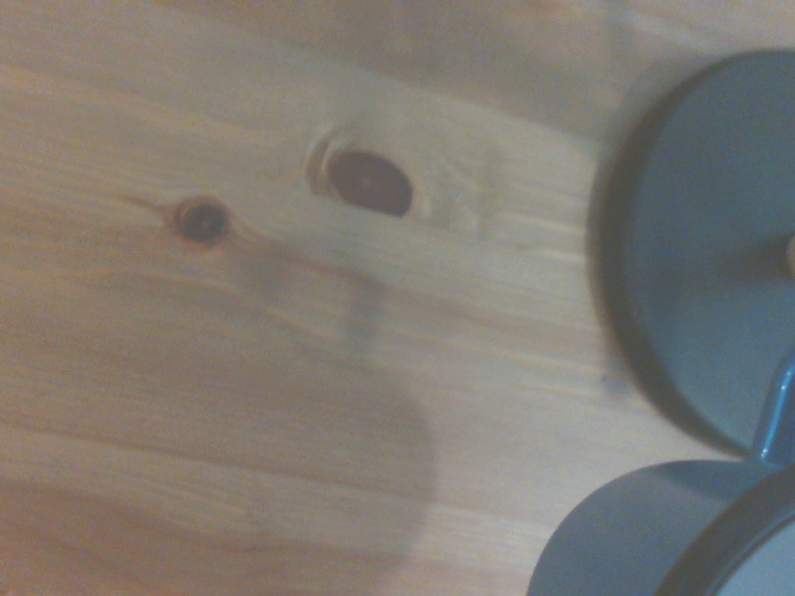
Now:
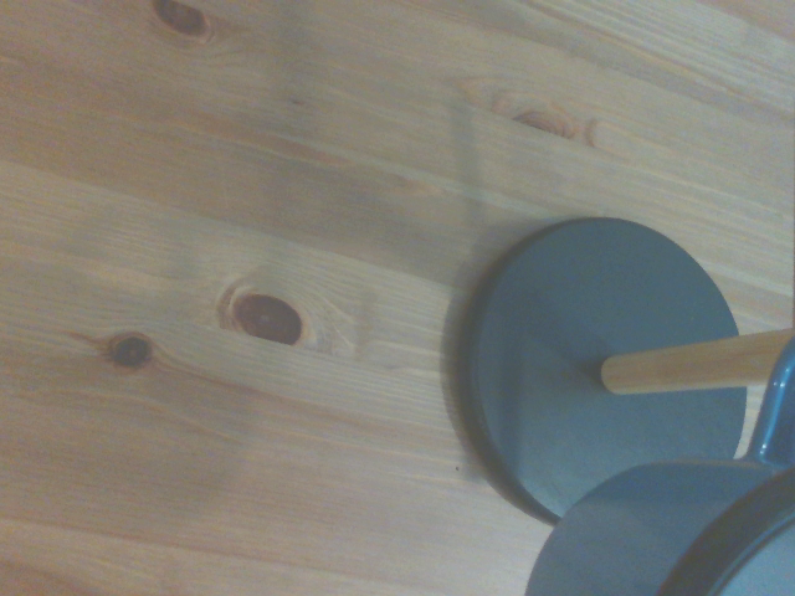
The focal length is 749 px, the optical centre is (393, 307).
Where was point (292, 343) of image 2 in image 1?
[400, 215]
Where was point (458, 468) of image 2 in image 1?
[605, 378]
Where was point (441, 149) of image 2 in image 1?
out of view
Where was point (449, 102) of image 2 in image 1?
out of view
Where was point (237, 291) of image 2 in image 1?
[332, 145]
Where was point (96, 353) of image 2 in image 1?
[160, 223]
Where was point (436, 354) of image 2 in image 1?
[578, 231]
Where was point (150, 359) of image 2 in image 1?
[227, 232]
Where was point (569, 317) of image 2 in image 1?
[749, 184]
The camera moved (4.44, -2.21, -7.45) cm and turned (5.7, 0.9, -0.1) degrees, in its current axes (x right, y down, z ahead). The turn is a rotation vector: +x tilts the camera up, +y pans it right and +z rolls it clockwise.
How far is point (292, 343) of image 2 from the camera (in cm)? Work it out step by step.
Same point in image 1: (400, 215)
Lens distortion: small
With the camera's turn undone = (400, 215) rotated by (-5.7, -0.9, 0.1) degrees = (388, 290)
Shift in x = 388 - 292 = 96 px
Pixels from centre = 388 - 393 = -5 px
Depth = (focal length · move right - pixels from centre · move ahead) / shift = (749 · 4.44 - (-5) · (-7.45)) / 96 = (3325.56 - 37.25) / 96 = 3288.31 / 96 = 34.3 cm
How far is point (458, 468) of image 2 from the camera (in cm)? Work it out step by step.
Same point in image 1: (605, 378)
Lens distortion: small
With the camera's turn undone = (605, 378) rotated by (-5.7, -0.9, 0.1) degrees = (595, 454)
Shift in x = 595 - 458 = 137 px
Pixels from centre = 595 - 393 = 202 px
Depth = (focal length · move right - pixels from centre · move ahead) / shift = (749 · 4.44 - 202 · (-7.45)) / 137 = (3325.56 - (-1504.9)) / 137 = 4830.46 / 137 = 35.3 cm
